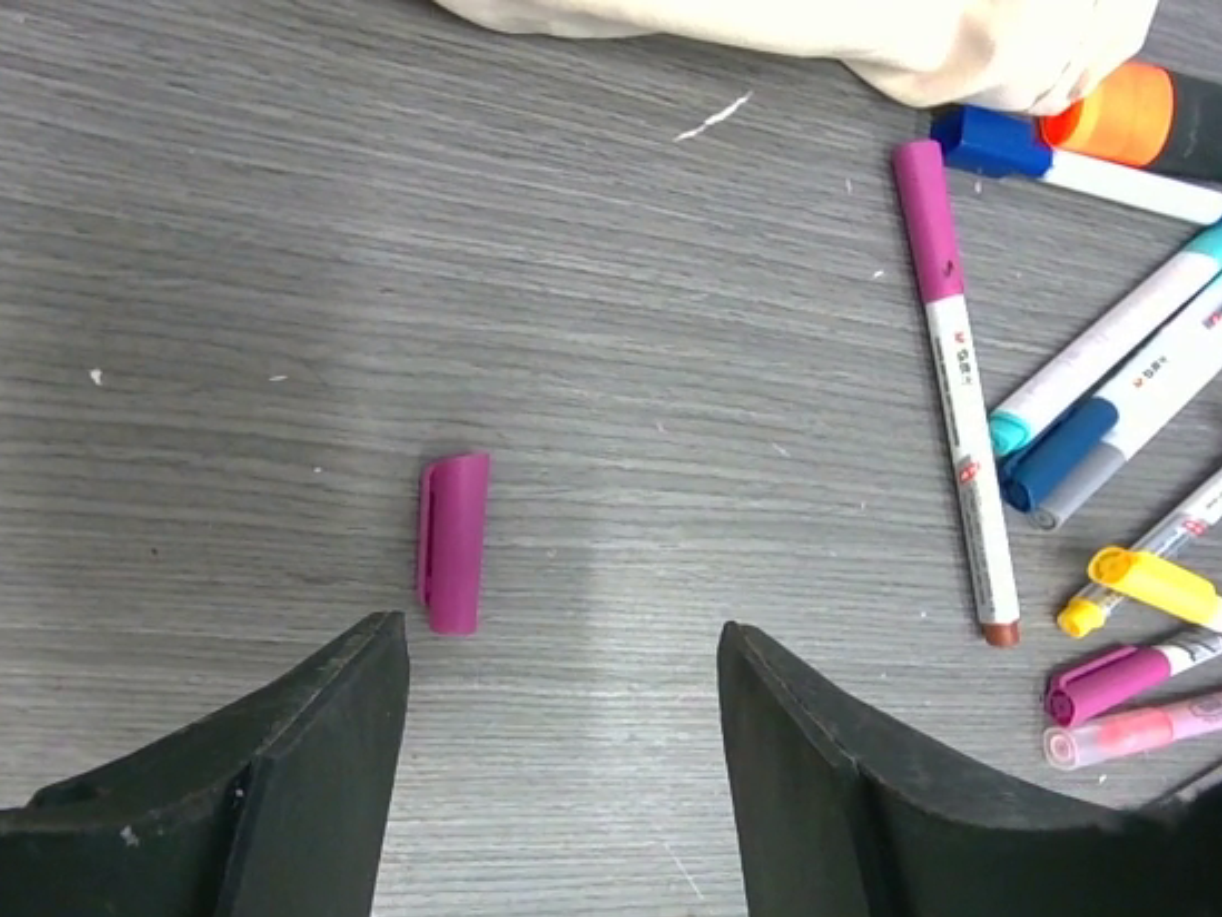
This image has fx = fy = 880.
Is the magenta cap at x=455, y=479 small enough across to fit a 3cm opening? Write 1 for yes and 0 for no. 1
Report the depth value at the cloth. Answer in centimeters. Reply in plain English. Close to 21.2cm.
